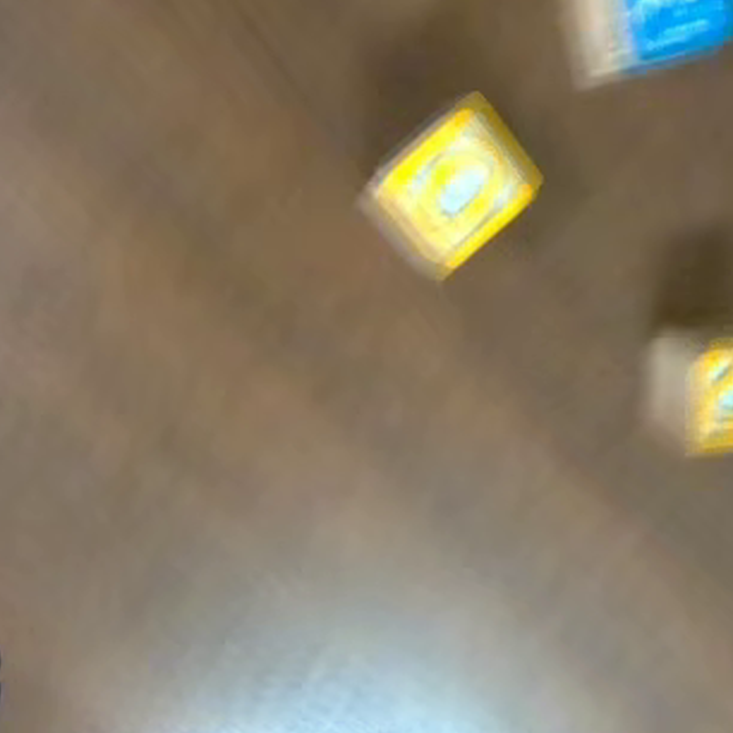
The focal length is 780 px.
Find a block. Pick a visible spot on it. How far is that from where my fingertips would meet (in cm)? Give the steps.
Where the fingertips would meet: pixel (372, 662), depth ≈ 9.5 cm
Block: pixel (461, 180), depth ≈ 20.3 cm
Forward = object depth - fingertip depth = 20.3 - 9.5 = 10.8 cm
Right of the fingertips ≈ 2.2 cm
Down from the fingertips ≈ -8.7 cm
Total distance = sqrt(forward^2 + right^2 + down^2) = sqrt(10.8^2 + 2.2^2 + (-8.7)^2) = 14.0 cm
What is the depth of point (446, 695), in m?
0.277
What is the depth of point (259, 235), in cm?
23.0
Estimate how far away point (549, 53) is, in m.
0.229
